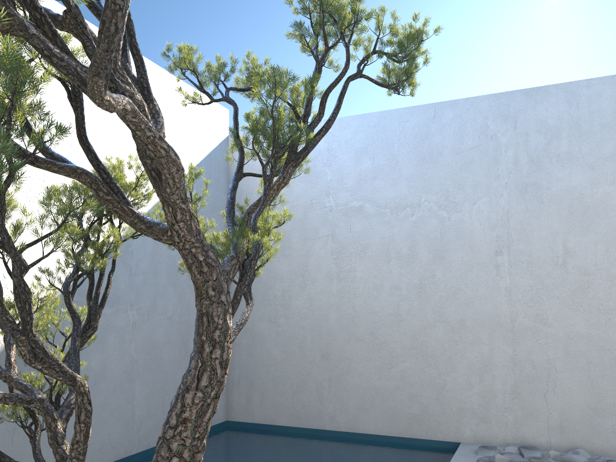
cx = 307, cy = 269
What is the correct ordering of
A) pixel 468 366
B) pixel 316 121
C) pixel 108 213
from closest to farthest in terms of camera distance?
pixel 316 121 → pixel 108 213 → pixel 468 366

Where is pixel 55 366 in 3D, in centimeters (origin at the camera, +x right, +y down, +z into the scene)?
(-80, 30, 167)

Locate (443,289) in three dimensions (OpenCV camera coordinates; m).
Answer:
(1.09, 0.16, 4.30)

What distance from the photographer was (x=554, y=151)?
403cm

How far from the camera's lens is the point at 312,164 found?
190 inches

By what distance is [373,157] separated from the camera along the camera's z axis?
4604 mm

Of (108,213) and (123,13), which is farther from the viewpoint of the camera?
(108,213)

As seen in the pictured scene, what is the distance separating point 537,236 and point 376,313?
140cm

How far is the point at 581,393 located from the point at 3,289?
3.87 metres

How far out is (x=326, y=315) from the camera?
15.4 feet

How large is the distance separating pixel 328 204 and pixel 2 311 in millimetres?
3518

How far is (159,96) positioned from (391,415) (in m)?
3.21

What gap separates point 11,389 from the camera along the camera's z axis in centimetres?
224

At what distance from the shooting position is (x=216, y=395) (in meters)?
1.71

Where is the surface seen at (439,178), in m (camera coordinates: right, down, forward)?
(1.08, -0.75, 4.37)

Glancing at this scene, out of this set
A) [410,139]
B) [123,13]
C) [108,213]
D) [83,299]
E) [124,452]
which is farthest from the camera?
[410,139]

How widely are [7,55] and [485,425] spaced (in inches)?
156

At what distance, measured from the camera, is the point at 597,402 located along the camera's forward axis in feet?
12.5

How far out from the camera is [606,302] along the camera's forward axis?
3827 millimetres

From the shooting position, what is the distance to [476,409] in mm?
4136

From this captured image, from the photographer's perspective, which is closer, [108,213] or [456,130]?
[108,213]

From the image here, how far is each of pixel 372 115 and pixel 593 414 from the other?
2.92 meters
